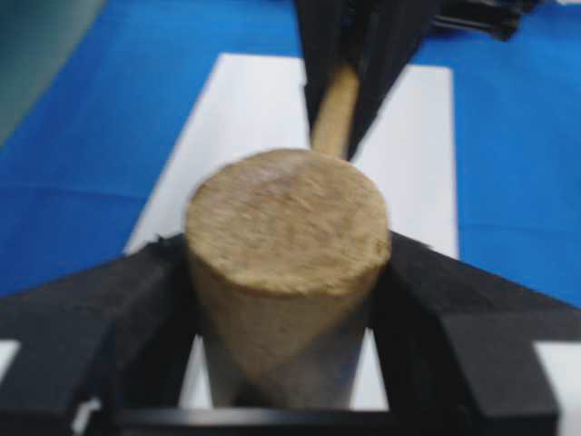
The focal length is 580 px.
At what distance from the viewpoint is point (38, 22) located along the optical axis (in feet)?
1.871

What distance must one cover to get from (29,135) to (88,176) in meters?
0.085

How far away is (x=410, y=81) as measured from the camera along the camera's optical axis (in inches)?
20.89

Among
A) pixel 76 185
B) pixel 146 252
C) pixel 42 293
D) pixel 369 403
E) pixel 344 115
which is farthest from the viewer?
pixel 76 185

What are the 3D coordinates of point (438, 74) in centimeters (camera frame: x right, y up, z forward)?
(14.7, 13.1, 53.8)

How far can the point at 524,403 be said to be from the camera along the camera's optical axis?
3.10 inches

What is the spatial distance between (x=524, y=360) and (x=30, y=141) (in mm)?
484

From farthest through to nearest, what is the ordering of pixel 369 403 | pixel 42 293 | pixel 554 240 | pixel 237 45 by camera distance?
pixel 237 45, pixel 554 240, pixel 369 403, pixel 42 293

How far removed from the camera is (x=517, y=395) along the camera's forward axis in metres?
0.079

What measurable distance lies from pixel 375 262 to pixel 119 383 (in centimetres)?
4.9

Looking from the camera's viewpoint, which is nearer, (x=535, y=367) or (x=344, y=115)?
(x=535, y=367)

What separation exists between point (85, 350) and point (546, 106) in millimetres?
500

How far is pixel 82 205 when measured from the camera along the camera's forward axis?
17.11 inches

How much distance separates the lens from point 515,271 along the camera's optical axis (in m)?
0.378

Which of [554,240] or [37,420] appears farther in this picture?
[554,240]

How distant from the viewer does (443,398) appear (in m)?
0.093

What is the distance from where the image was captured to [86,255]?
1.311ft

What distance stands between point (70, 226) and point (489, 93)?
372mm

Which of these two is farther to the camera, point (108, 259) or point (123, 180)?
point (123, 180)

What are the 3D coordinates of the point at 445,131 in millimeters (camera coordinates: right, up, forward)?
(136, 69, 479)

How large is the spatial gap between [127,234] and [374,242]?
0.330m

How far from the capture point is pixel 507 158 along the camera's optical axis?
455 mm

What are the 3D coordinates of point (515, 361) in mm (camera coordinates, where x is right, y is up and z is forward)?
(36, -22, 88)
